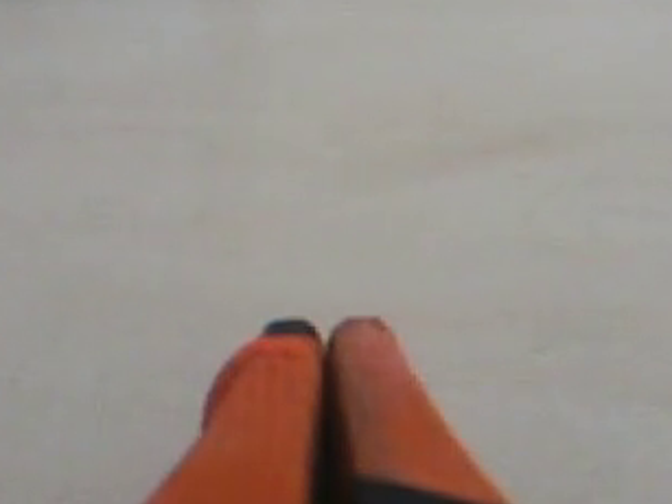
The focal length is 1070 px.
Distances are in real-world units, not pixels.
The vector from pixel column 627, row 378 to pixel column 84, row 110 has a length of 0.30m.
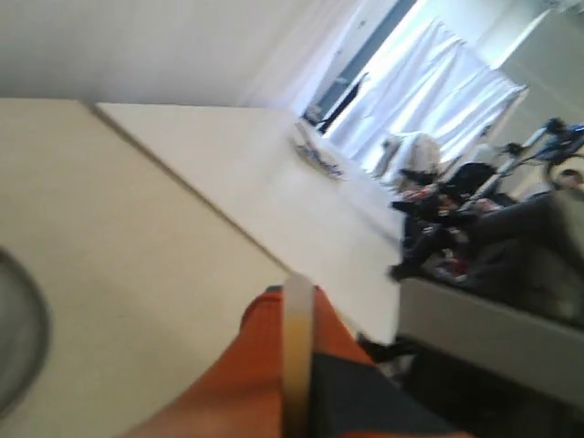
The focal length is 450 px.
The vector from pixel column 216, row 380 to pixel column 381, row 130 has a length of 3.69m.
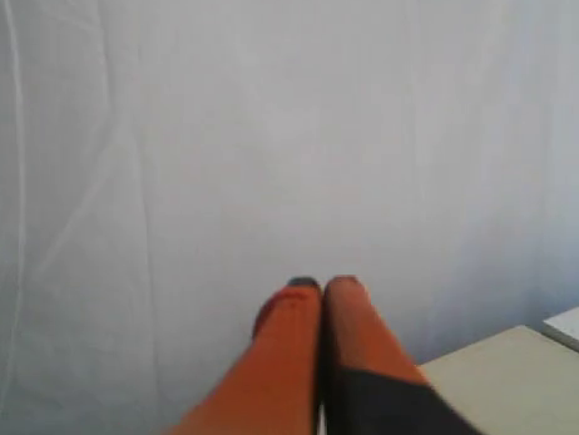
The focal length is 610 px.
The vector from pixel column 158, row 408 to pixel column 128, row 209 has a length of 0.27m.
